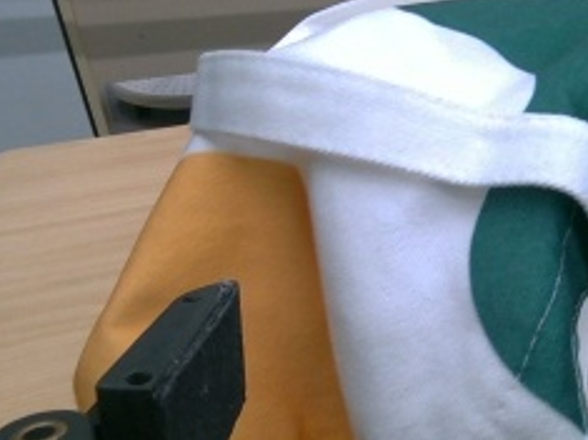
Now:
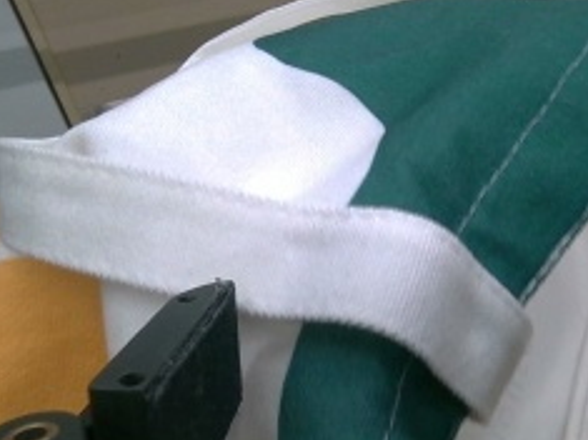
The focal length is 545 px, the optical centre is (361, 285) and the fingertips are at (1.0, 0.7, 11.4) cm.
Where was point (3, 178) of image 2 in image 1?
[227, 79]
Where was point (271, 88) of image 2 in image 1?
[427, 40]
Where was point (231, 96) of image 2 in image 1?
[396, 41]
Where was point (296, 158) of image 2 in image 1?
[462, 87]
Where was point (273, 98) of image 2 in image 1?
[431, 47]
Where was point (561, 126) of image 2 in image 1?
out of view
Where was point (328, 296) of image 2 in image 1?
[523, 168]
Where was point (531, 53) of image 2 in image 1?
out of view
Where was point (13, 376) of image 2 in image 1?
[201, 247]
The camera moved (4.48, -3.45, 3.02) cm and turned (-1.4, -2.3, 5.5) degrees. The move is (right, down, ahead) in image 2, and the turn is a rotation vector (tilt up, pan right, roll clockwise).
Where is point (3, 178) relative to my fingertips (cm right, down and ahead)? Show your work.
Match in image 1: (227, 79)
Lens distortion: small
Without the rotation = (227, 79) rotated by (1.4, 2.3, -5.5) degrees = (229, 79)
Shift in x = 229 - 3 = 226 px
Pixels from centre = 229 - 361 = -132 px
Depth = (focal length * move right - pixels from centre * move ahead) / shift = (545 * 4.48 - (-132) * 3.02) / 226 = (2441.6 - (-398.64)) / 226 = 2840.24 / 226 = 12.6 cm
Right of the camera = (x - centre x) * depth / focal length = (3 - 361) * 12.6 / 545 = -8.3 cm
Down from the camera = (y - centre y) * depth / focal length = (178 - 285) * 12.6 / 545 = -2.5 cm
From the fingertips = (right, down, depth) - fingertips = (-8.3, -2.5, 12.6) - (1.0, 0.7, 11.4) = (-9.3, -3.2, 1.2) cm
If I closed now, would that point be between the fingertips? no
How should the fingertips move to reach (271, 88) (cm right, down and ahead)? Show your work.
Match in image 1: (427, 40)
Lens distortion: small
Without the rotation = (427, 40) rotated by (1.4, 2.3, -5.5) degrees = (425, 16)
Shift in x = 425 - 271 = 154 px
Pixels from centre = 425 - 361 = 64 px
Depth = (focal length * move right - pixels from centre * move ahead) / shift = (545 * 4.48 - 64 * 3.02) / 154 = (2441.6 - 193.28) / 154 = 2248.32 / 154 = 14.6 cm
Right of the camera = (x - centre x) * depth / focal length = (271 - 361) * 14.6 / 545 = -2.4 cm
Down from the camera = (y - centre y) * depth / focal length = (88 - 285) * 14.6 / 545 = -5.3 cm
From the fingertips = (right, down, depth) - fingertips = (-2.4, -5.3, 14.6) - (1.0, 0.7, 11.4) = (-3.4, -6.0, 3.2) cm
If I closed now, would that point be between the fingertips? no
